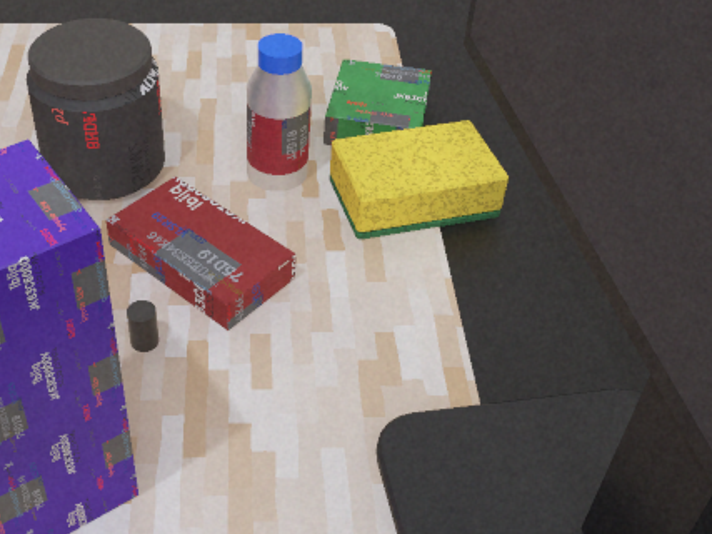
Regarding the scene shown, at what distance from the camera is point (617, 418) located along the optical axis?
0.549 meters

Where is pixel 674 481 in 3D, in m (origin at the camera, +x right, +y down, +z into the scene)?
(0.128, 0.086, 0.402)

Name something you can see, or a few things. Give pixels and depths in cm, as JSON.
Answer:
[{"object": "cap", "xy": [142, 326], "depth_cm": 54.9}, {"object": "bottle", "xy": [279, 115], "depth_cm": 63.3}, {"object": "box", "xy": [202, 251], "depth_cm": 59.6}, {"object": "jar", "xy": [97, 107], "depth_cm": 59.9}]

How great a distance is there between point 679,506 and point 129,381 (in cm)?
30.2

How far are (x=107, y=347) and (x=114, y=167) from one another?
25.4 cm

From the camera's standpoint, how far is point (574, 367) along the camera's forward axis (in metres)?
0.586

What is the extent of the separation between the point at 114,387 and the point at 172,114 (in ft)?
1.168

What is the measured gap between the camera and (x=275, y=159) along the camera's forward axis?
0.659 metres

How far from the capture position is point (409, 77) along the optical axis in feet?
2.446

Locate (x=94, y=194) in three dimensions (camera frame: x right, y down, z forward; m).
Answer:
(-0.182, -0.050, 0.646)

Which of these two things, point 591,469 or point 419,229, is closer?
point 591,469

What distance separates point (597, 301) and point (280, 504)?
0.252m

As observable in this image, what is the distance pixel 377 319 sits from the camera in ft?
1.967

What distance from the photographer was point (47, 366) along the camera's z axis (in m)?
0.391

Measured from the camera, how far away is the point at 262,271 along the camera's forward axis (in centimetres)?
58.8

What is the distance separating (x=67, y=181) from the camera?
642 mm
